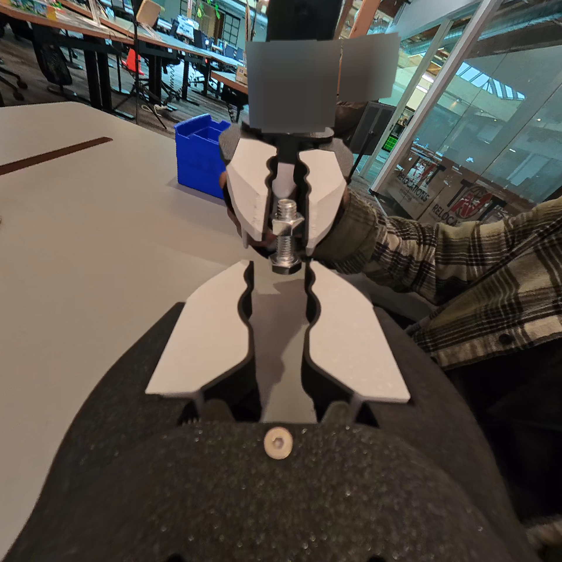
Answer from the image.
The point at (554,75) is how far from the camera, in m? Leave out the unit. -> 2.14
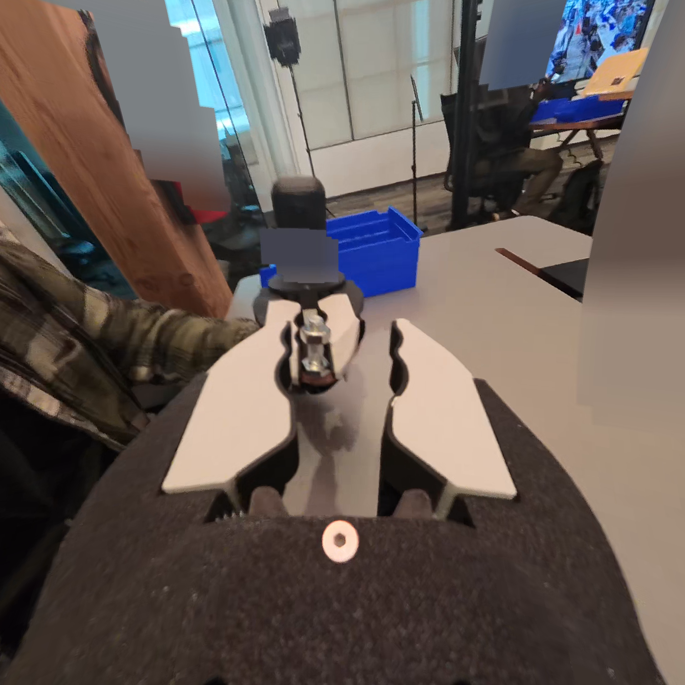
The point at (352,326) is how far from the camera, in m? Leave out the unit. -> 0.21
